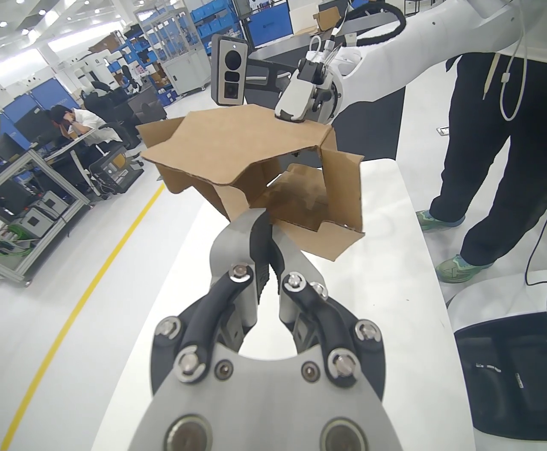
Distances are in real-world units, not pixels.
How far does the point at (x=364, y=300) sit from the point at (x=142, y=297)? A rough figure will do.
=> Approximately 1.51 meters.
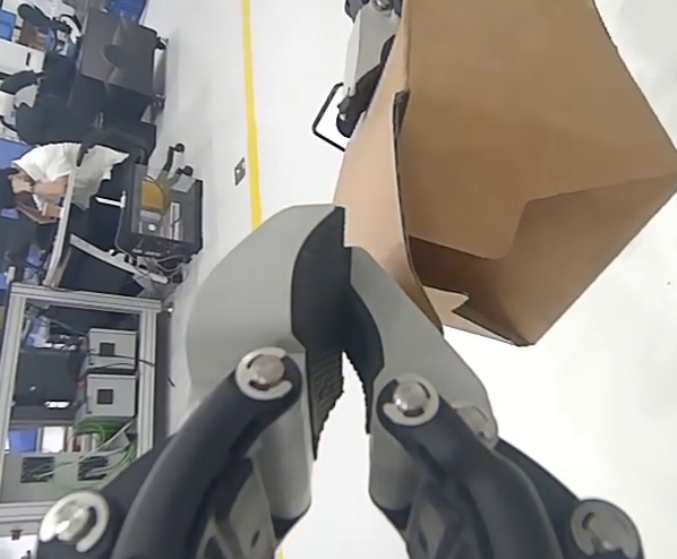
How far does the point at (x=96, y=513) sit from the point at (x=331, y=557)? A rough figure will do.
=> Approximately 1.88 meters.
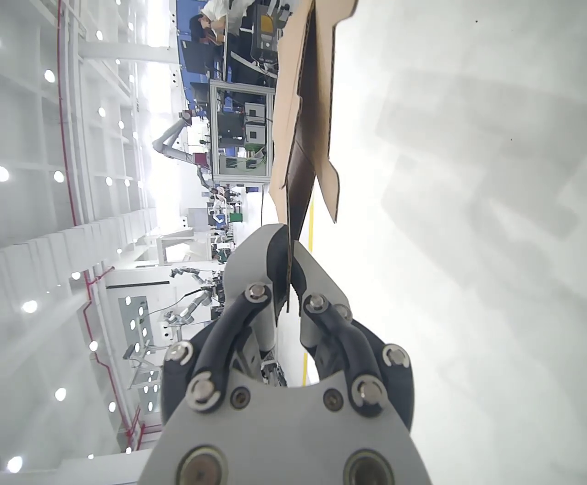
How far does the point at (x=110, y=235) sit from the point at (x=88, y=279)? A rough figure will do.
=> Approximately 1.27 meters.
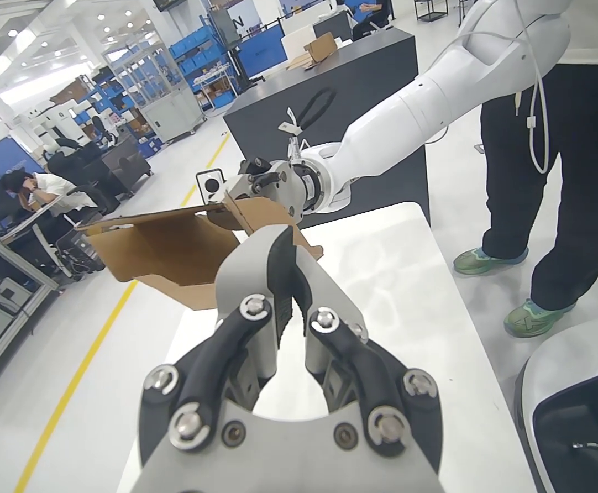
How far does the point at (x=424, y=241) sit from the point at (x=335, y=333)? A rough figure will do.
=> Approximately 0.50 meters.
